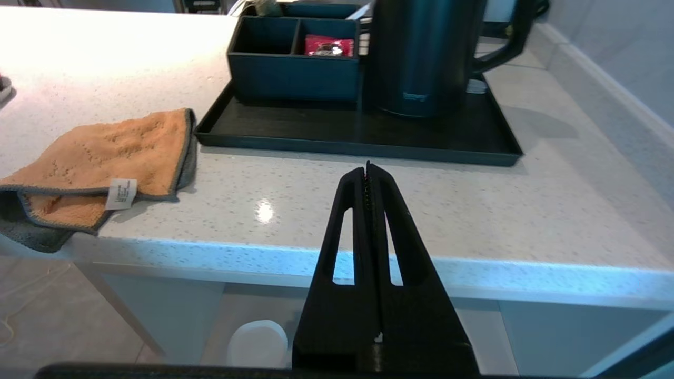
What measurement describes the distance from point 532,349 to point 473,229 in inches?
15.48

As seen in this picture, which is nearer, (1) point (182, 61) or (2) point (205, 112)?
(2) point (205, 112)

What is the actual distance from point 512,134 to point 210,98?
1.205ft

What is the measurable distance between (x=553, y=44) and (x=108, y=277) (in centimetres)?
68.7

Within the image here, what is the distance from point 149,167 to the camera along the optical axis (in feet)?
1.063

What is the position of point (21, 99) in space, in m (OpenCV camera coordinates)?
(-0.407, -0.119, 0.433)

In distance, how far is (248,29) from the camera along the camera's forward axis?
0.462 meters

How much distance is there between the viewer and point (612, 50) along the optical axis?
0.439 meters

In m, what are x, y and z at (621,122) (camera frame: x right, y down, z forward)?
(0.328, -0.081, 0.391)

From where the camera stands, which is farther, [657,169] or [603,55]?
[603,55]

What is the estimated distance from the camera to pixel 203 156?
36.1cm

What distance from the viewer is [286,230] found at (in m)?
0.294

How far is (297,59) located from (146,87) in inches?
8.43

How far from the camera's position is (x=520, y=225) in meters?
0.306

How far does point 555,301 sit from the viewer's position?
31.2 centimetres

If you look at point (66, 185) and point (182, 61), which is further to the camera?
point (182, 61)

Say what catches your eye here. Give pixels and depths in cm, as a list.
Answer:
- black tray (364,137): 39.3 cm
- black kettle (424,56): 37.2 cm

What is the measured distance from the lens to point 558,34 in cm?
55.0
